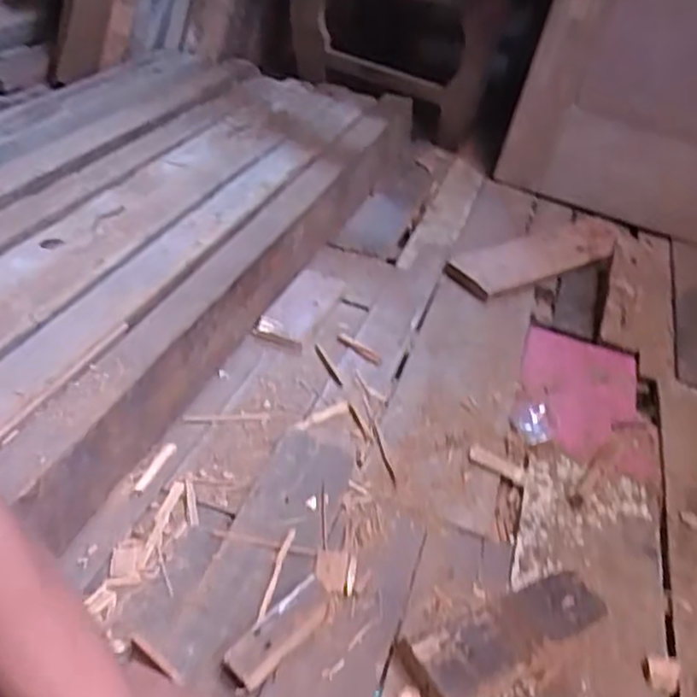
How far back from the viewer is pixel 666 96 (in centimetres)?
140.7

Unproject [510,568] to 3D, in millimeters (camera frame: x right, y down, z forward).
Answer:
(189, 256, 786)

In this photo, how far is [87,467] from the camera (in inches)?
28.39

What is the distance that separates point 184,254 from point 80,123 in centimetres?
57.3

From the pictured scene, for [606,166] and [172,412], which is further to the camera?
[606,166]

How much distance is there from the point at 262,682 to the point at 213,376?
45.0 cm

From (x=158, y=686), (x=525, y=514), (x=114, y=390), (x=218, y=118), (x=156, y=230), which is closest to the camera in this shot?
(x=158, y=686)

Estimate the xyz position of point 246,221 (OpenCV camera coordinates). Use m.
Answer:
(-0.162, -0.201, 1.068)

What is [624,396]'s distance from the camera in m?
1.05

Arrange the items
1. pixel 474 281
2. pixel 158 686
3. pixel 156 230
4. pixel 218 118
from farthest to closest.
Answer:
pixel 218 118
pixel 474 281
pixel 156 230
pixel 158 686

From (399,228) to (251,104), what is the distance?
17.58 inches

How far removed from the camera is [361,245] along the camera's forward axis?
1314mm

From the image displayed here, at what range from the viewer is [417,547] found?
78.3 cm

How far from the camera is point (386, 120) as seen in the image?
152.7 centimetres

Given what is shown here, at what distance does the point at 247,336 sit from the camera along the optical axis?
3.429ft

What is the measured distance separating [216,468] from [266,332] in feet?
0.92

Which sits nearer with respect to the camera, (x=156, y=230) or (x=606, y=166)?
(x=156, y=230)

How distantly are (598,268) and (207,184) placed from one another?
0.77 metres

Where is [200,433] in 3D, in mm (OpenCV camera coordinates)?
(-194, 111, 883)

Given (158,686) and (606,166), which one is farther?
(606,166)

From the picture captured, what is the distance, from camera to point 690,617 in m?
0.75

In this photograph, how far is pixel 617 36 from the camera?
4.526 feet

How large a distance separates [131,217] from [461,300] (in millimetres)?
581
